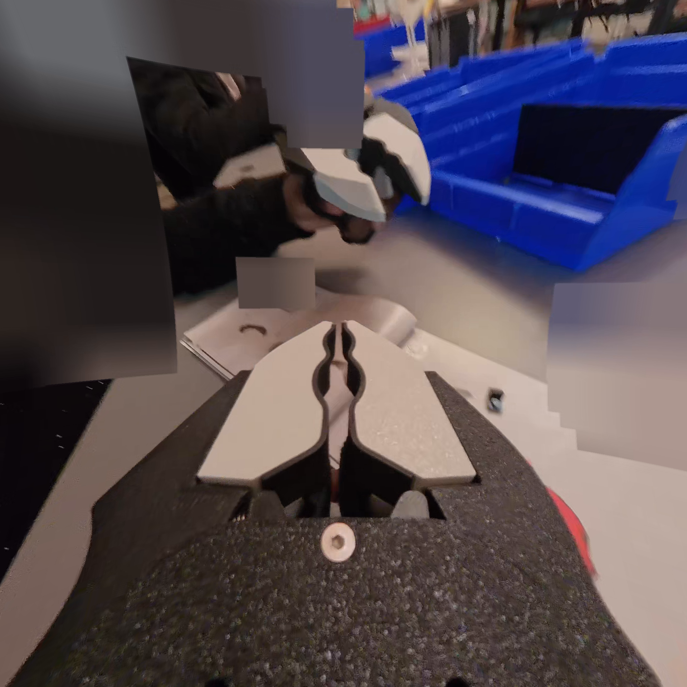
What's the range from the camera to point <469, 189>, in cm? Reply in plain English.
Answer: Looking through the camera, point <469, 189> is about 27 cm away.
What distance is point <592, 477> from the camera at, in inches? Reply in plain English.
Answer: The camera is separated from point <592, 477> by 6 in.
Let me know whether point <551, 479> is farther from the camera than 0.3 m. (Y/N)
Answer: N
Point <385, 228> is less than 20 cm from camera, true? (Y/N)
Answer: N
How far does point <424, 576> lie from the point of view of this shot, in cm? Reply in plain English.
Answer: In this image, the depth of point <424, 576> is roughly 5 cm.
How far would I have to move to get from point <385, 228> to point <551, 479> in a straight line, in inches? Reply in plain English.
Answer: The distance from point <385, 228> to point <551, 479> is 12 in.
